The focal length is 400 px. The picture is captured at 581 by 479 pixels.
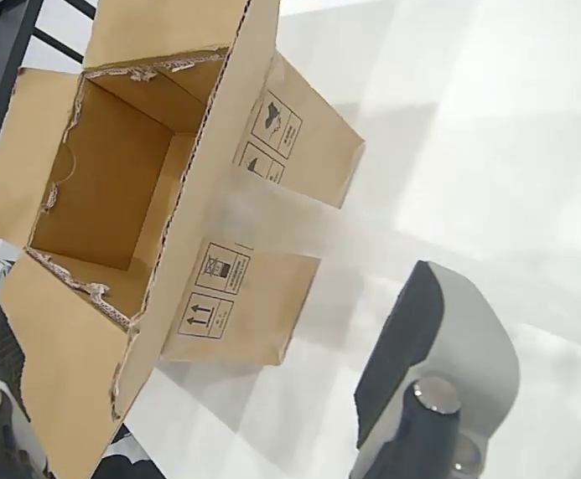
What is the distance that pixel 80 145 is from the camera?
0.474m

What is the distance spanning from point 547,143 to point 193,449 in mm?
452

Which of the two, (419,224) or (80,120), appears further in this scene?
(80,120)

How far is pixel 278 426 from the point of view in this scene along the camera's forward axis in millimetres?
403

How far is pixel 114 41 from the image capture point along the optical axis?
418 mm

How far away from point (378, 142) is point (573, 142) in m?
0.151

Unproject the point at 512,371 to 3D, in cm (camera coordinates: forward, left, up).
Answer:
(8.7, -4.3, -2.6)

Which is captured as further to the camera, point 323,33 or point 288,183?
point 323,33

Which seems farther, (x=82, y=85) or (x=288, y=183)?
(x=82, y=85)

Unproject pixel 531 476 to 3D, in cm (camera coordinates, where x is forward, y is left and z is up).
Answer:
(29.2, -15.9, -15.9)

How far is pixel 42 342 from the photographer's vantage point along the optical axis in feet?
1.165

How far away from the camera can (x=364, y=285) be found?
389mm

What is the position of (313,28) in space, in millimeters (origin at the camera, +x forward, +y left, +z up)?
(495, -26, 246)

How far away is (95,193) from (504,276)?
1.493 ft

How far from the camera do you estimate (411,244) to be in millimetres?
374

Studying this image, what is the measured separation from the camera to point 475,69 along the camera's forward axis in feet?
1.238

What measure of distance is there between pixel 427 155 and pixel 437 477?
34.6cm

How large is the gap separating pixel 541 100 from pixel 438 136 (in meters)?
0.077

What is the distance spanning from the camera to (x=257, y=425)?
41.6 centimetres

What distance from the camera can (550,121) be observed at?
337 mm

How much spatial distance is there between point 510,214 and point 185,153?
0.395 m
